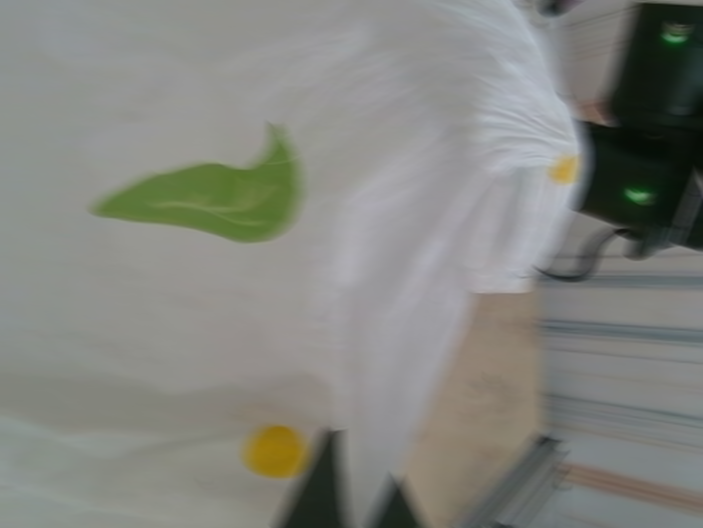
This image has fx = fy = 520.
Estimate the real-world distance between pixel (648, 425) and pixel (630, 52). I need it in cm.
~58.7 centimetres
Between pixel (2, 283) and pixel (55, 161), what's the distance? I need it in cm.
~6.0 centimetres
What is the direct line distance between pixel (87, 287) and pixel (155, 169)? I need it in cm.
~6.8 centimetres
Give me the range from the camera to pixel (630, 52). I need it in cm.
~29.3 centimetres
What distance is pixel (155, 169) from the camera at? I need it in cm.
~26.5 centimetres
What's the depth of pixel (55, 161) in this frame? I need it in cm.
~23.8 centimetres
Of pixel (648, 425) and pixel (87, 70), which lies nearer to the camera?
pixel (87, 70)
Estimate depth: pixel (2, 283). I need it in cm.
~22.0 centimetres
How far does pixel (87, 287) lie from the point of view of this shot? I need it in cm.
~24.3 centimetres
